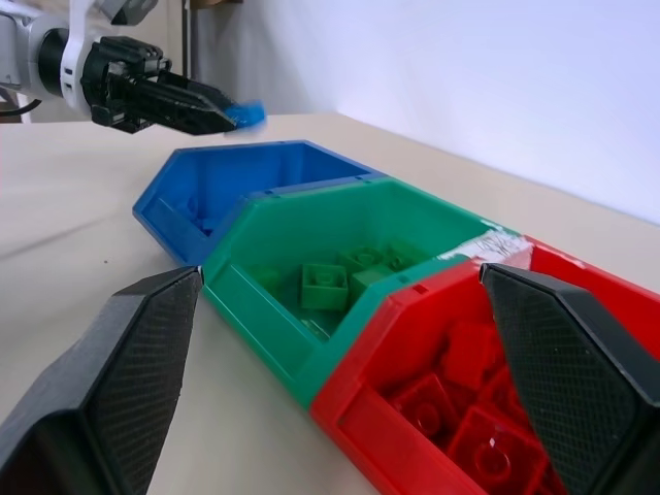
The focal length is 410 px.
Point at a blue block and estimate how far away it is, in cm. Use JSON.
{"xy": [189, 206], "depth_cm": 35.2}
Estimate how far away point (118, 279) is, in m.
0.308
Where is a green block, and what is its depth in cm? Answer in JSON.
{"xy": [324, 291], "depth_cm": 27.9}
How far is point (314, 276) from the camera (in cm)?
29.2
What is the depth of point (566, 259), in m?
0.255
